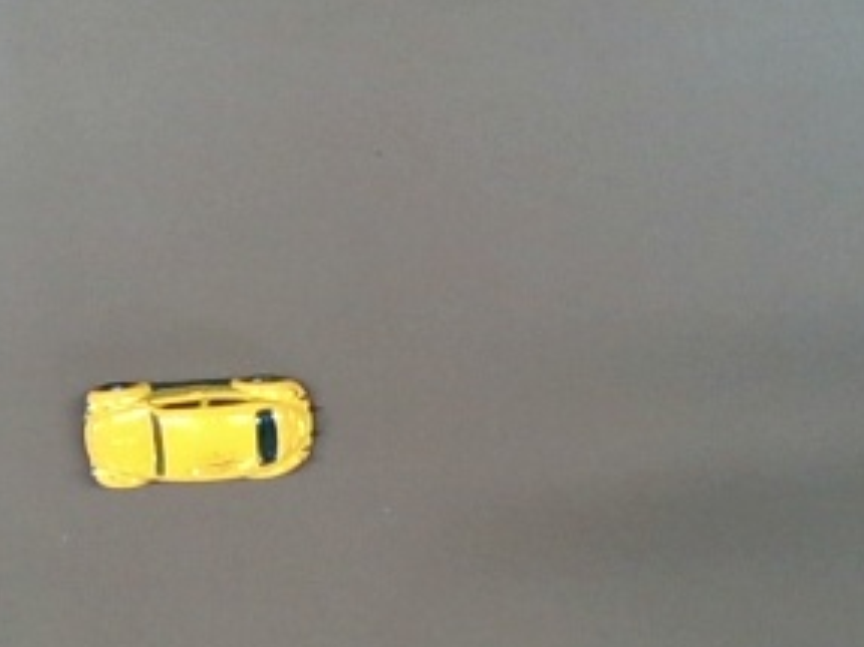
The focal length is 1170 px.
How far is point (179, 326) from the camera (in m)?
0.550
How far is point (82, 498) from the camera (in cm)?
56.6
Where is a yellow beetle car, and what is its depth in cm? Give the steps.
Location: (242, 428)
Endpoints: (85, 436), (310, 426)
Span in the image = √((310 − 85)² + (436 − 426)²) = 225 px
True span ≈ 10.3 cm
Depth = focal length × true span ÷ span in the image = 1170 × 10.3 ÷ 225 = 53.6 cm
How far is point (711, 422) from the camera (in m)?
0.548
